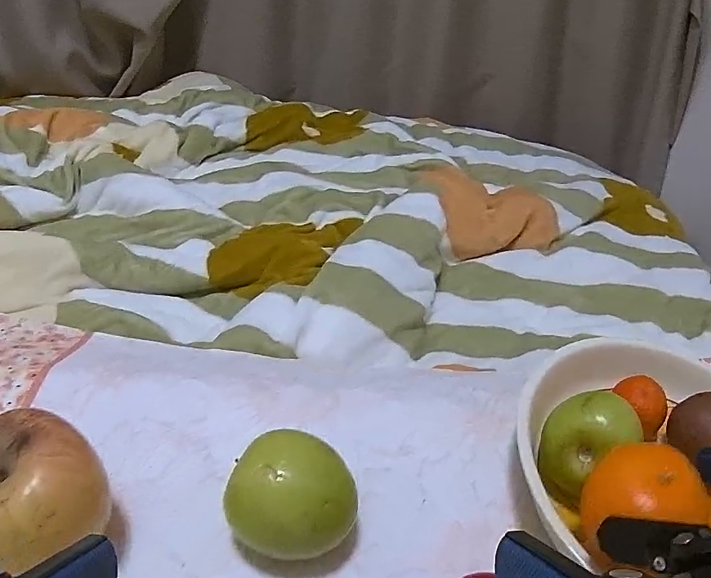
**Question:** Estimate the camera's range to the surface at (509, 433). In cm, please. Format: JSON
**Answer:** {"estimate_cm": 32.1}

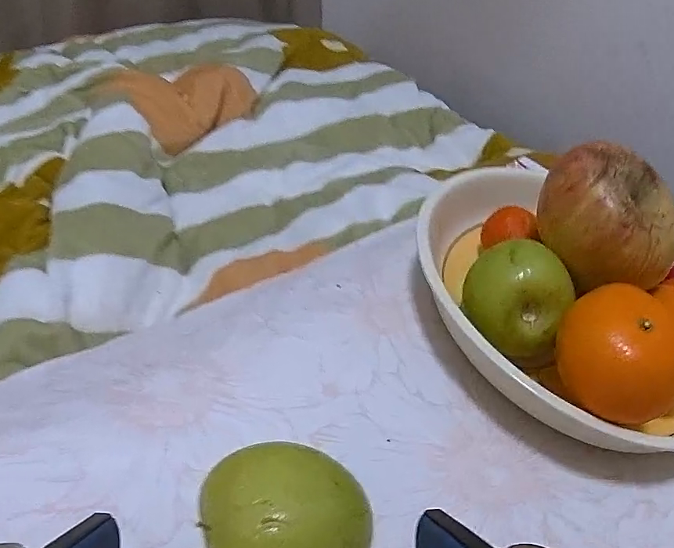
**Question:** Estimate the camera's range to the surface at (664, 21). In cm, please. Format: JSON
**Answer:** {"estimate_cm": 70.0}

